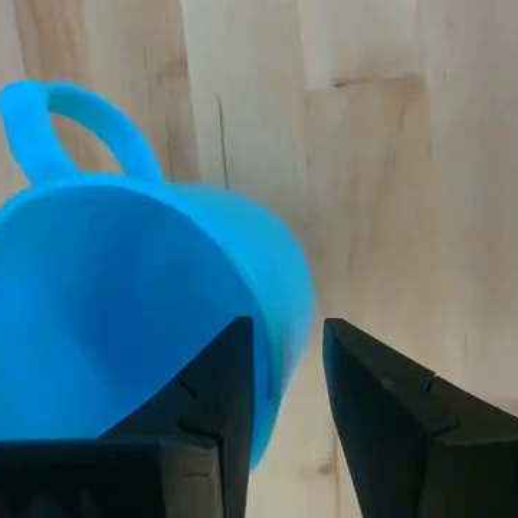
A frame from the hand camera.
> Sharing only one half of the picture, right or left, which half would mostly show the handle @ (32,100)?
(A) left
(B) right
(A) left
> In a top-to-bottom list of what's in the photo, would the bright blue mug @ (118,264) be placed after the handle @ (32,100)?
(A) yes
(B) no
(A) yes
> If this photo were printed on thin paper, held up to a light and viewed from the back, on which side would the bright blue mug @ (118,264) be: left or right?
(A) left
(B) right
(B) right
